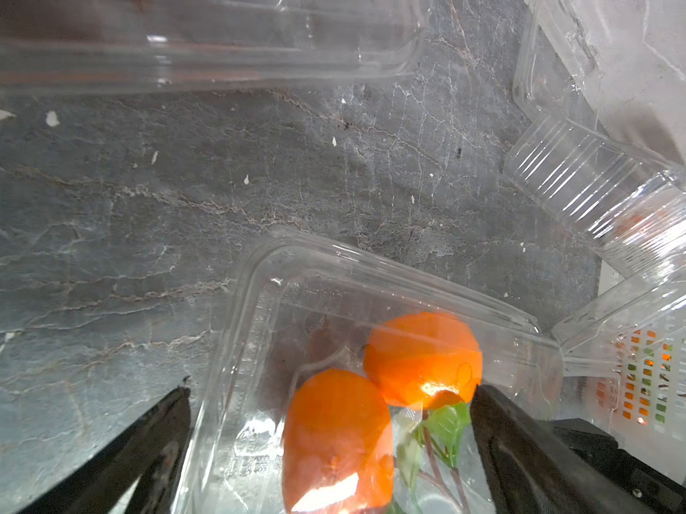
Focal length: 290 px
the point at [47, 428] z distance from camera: 10.7 centimetres
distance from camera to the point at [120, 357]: 11.8 centimetres
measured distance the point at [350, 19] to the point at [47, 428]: 23.3 centimetres
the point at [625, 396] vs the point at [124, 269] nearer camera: the point at [124, 269]
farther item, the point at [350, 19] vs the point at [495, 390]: the point at [350, 19]
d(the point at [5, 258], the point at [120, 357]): 5.1 centimetres
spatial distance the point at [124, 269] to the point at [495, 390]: 14.4 centimetres
